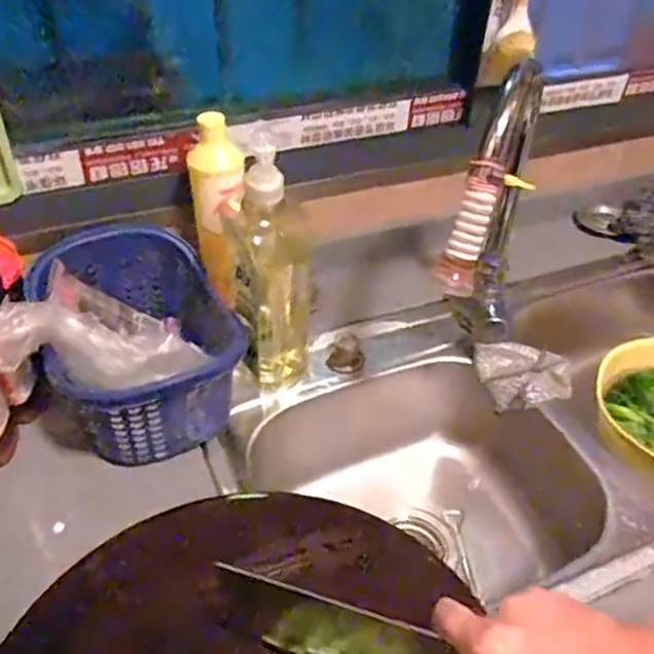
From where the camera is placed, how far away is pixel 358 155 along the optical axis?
83.8 centimetres

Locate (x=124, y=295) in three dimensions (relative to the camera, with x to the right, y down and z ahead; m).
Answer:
(-0.230, -0.036, 0.754)

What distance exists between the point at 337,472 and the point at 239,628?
0.38 meters

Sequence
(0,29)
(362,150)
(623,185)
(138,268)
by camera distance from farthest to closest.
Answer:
1. (623,185)
2. (362,150)
3. (138,268)
4. (0,29)

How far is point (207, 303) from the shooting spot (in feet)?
2.48

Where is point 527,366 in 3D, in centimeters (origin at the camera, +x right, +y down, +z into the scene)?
(23.6, 4.7, 78.1)

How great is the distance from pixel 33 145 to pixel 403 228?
1.492 ft

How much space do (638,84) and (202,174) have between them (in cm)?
62.9

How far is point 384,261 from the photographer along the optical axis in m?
0.91

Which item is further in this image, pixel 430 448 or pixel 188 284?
pixel 430 448

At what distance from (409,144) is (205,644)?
63.2 centimetres

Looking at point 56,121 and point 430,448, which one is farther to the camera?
point 430,448

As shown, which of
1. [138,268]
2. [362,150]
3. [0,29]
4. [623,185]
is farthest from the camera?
[623,185]

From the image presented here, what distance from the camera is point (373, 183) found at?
0.86 meters

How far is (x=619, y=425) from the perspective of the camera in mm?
800

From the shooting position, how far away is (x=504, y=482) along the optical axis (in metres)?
0.82

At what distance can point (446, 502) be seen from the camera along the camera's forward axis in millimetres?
817

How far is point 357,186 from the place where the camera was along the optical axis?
2.799 ft

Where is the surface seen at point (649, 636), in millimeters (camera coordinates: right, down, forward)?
(158, 151, 324)

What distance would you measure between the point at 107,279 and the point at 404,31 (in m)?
0.45

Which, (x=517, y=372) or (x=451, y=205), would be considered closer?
(x=517, y=372)

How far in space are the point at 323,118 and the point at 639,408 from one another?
0.54 metres

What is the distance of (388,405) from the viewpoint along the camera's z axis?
828 mm
